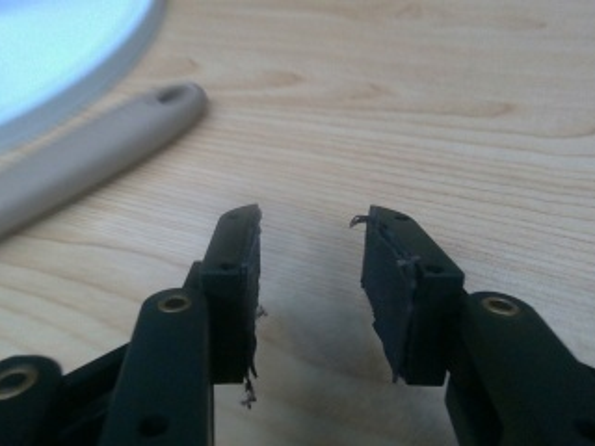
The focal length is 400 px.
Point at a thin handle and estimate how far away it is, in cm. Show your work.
Position in the image: (38, 177)
Edges: (22, 161), (50, 211)
Span in the image = √((50 − 22)² + (211 − 161)²) = 57 px
Actual span ≈ 2.1 cm
Depth = focal length × actual span ÷ span in the image = 400 × 2.1 ÷ 57 = 14.7 cm
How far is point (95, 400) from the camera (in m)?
0.064
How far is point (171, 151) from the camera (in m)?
0.158
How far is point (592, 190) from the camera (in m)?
0.130
